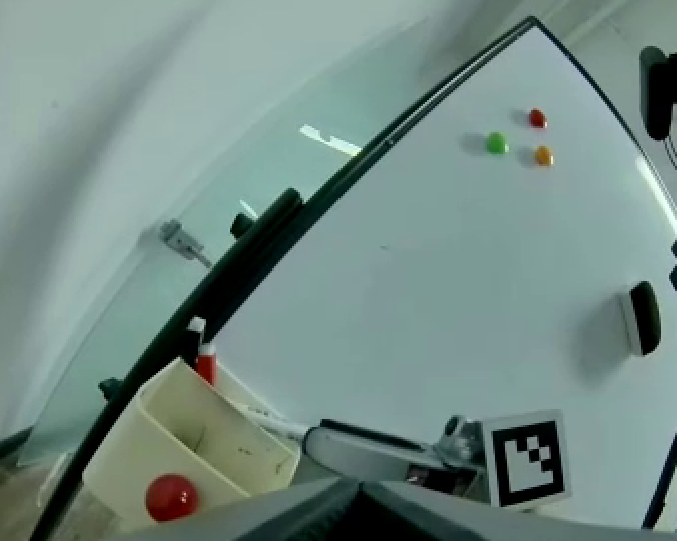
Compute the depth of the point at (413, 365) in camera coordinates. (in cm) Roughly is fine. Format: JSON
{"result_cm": 28}

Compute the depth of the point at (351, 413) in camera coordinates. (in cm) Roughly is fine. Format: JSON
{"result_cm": 27}

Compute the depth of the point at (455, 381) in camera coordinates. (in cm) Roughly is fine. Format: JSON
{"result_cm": 29}

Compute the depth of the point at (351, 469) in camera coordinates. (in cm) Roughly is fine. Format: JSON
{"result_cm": 18}

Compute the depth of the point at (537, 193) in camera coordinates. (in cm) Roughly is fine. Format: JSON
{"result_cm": 34}

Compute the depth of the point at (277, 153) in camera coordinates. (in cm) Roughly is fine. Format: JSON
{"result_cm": 107}

